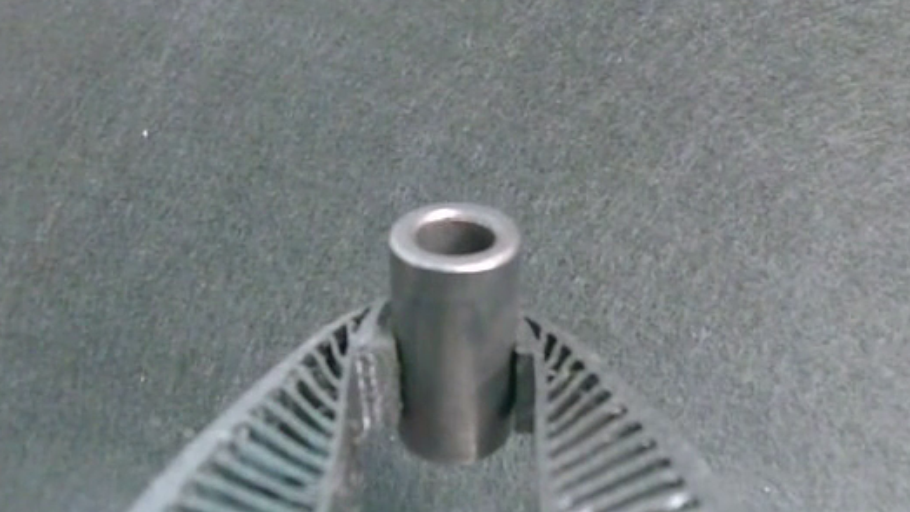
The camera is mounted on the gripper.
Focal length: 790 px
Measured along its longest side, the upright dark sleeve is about 4.2 centimeters.
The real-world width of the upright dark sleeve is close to 1.9 centimeters.
